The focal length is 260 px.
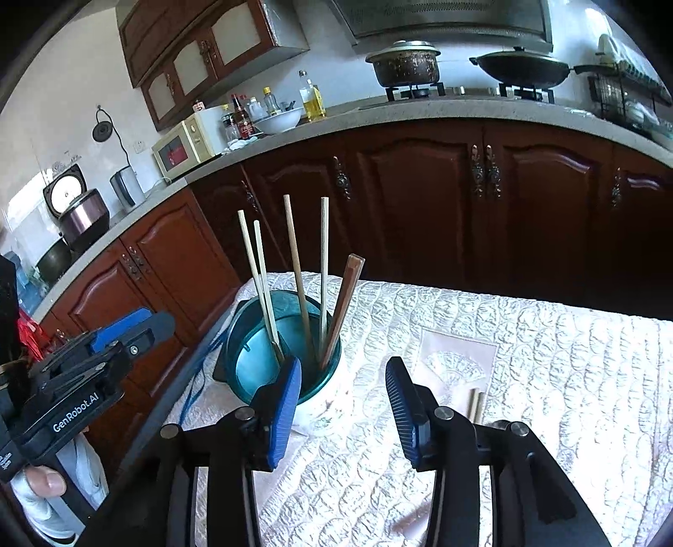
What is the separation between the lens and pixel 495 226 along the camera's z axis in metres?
0.632

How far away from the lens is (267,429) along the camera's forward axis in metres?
0.068

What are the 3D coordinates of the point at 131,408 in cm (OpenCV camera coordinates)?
(-96.7, 51.4, 83.8)

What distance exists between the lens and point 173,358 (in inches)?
41.57

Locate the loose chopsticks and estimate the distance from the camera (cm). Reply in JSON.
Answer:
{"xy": [475, 404], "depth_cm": 24.9}

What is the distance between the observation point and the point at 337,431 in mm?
284

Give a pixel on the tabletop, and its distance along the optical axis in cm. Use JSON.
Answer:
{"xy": [546, 357], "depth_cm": 23.4}

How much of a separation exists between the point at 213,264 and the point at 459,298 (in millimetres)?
1219

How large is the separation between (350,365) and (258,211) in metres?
0.835

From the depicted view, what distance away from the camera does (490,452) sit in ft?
0.203

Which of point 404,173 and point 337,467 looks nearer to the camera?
point 337,467

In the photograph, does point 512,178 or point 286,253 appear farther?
point 286,253

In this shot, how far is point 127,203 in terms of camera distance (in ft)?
2.888

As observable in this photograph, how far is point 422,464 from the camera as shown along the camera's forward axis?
0.066 meters

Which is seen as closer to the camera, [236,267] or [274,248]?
[274,248]

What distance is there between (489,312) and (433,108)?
1.676ft

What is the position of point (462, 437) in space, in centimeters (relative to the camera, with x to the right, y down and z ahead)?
(3.8, 4.3, 6.5)

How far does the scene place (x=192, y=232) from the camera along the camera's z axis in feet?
3.492

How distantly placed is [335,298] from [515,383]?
0.279 metres
